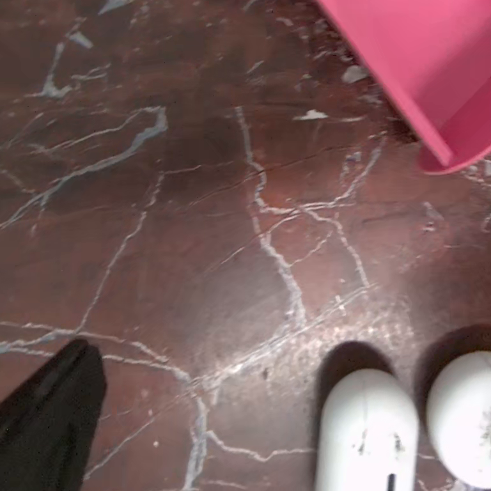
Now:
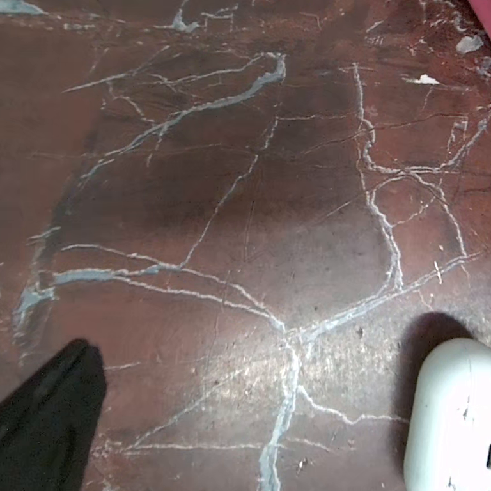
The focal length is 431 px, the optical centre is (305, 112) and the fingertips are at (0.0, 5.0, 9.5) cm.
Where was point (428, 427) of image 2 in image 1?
[331, 462]
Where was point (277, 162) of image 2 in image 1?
[166, 217]
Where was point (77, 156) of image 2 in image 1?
out of view
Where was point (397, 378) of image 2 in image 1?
[307, 412]
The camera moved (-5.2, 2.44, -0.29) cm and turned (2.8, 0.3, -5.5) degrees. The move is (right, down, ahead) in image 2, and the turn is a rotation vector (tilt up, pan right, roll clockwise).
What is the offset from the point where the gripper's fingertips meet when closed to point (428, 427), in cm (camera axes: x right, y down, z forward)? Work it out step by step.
In image 1: (331, 462)
Lens distortion: small
Corrected for the turn = (331, 462) rotated by (-2.8, -0.3, 5.5) degrees = (294, 499)
Shift in x = 294 - 428 = -134 px
Pixels from centre = 294 - 305 = -11 px
Depth = (focal length * move right - pixels from centre * move ahead) / shift = (431 * (-5.2) - (-11) * (-0.29)) / (-134) = (-2241.2 - 3.19) / (-134) = -2244.39 / (-134) = 16.7 cm
Right of the camera ~ 4.8 cm
Down from the camera ~ 11.5 cm
Offset = (right, down, depth) - fingertips = (4.8, 11.5, 16.7) - (0.0, 5.0, 9.5) = (4.8, 6.5, 7.2) cm
Would the fingertips close on that exact spot? no
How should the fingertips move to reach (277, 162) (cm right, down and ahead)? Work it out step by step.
In image 1: (166, 217)
Lens distortion: small
Corrected for the turn = (166, 217) rotated by (-2.8, -0.3, 5.5) degrees = (151, 226)
Shift in x = 151 - 277 = -126 px
Pixels from centre = 151 - 305 = -154 px
Depth = (focal length * move right - pixels from centre * move ahead) / shift = (431 * (-5.2) - (-154) * (-0.29)) / (-126) = (-2241.2 - 44.66) / (-126) = -2285.86 / (-126) = 18.1 cm
Right of the camera = (x - centre x) * depth / focal length = (277 - 305) * 18.1 / 431 = -1.2 cm
Down from the camera = (y - centre y) * depth / focal length = (162 - 112) * 18.1 / 431 = 2.1 cm
Offset = (right, down, depth) - fingertips = (-1.2, 2.1, 18.1) - (0.0, 5.0, 9.5) = (-1.2, -2.9, 8.6) cm
Would the fingertips close on that exact spot? no
